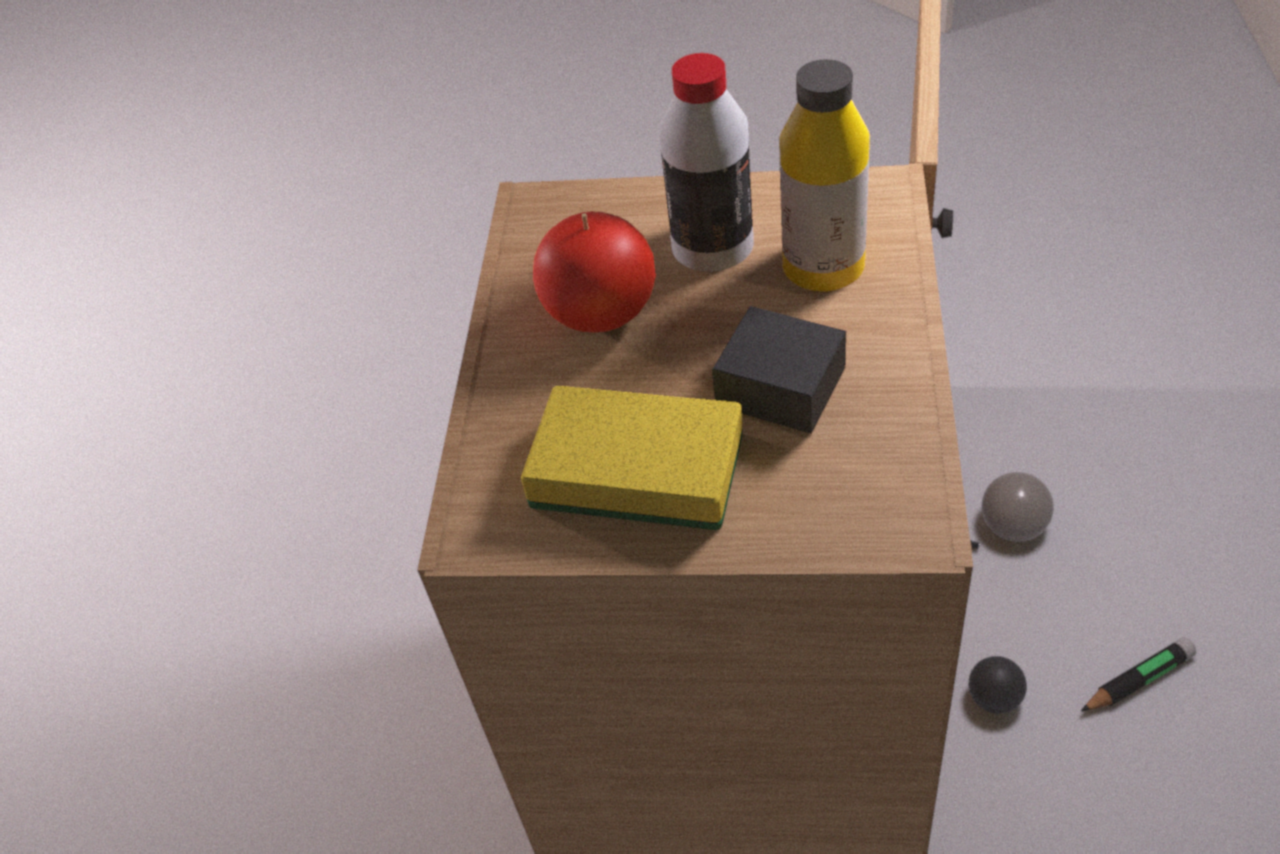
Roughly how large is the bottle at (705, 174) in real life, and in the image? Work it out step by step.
Actual size ~ 13.3 cm
Opposite edges: (698, 53), (712, 270)
Apparent size = sqrt((712 - 698)**2 + (270 - 53)**2) = 217 px
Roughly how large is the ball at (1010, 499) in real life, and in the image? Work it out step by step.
Actual size ~ 6.5 cm
Opposite edges: (992, 481), (1042, 531)
Apparent size = sqrt((1042 - 992)**2 + (531 - 481)**2) = 71 px
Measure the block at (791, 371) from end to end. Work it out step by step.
Actual size ~ 6.3 cm
Opposite edges: (723, 351), (836, 384)
Apparent size = sqrt((836 - 723)**2 + (384 - 351)**2) = 118 px
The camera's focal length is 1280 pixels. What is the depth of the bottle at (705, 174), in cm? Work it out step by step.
Depth = focal length * actual size / apparent size = 1280 * 13.3 / 217 = 78.5 cm
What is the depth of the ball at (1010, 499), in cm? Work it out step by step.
Depth = focal length * actual size / apparent size = 1280 * 6.5 / 71 = 117.2 cm
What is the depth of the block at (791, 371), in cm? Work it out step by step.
Depth = focal length * actual size / apparent size = 1280 * 6.3 / 118 = 68.3 cm
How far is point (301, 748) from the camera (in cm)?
117.6
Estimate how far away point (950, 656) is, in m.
0.686
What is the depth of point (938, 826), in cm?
106.6
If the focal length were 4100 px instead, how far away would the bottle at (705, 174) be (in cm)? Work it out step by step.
Depth = focal length * actual size / apparent size = 4100 * 13.3 / 217 = 251.3 cm
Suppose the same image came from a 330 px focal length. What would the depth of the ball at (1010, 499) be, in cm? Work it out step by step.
Depth = focal length * actual size / apparent size = 330 * 6.5 / 71 = 30.2 cm
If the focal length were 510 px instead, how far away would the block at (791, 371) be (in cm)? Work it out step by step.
Depth = focal length * actual size / apparent size = 510 * 6.3 / 118 = 27.2 cm
